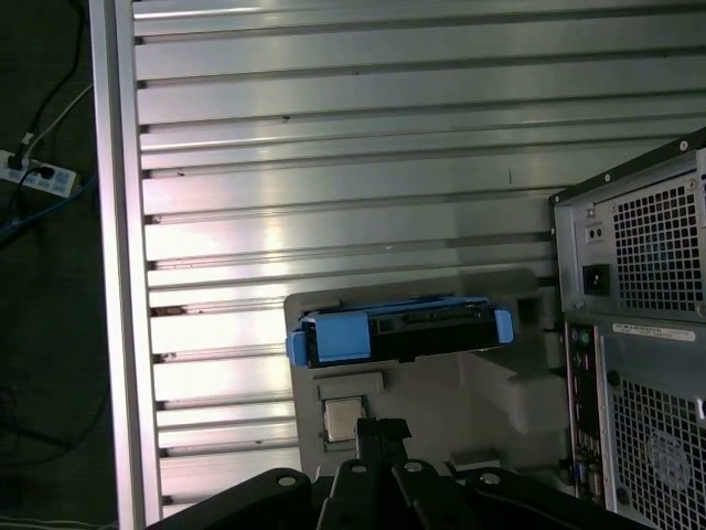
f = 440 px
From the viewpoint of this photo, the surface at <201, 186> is 15.0 inches away.
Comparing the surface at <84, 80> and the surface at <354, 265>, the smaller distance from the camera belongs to the surface at <354, 265>.
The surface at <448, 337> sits 8.8 inches from the camera.
